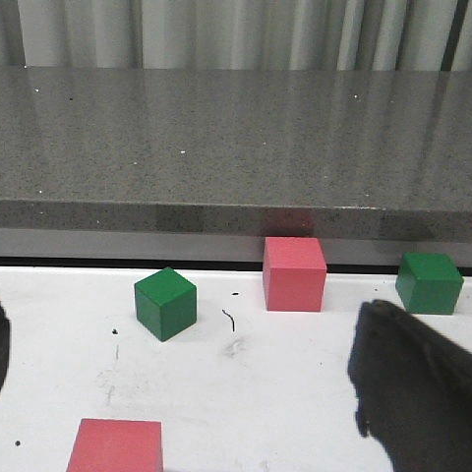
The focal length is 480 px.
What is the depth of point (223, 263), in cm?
60.2
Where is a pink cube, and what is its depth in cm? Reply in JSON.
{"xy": [294, 265], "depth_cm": 50.9}
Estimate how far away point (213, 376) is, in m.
0.460
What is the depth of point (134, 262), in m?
0.609
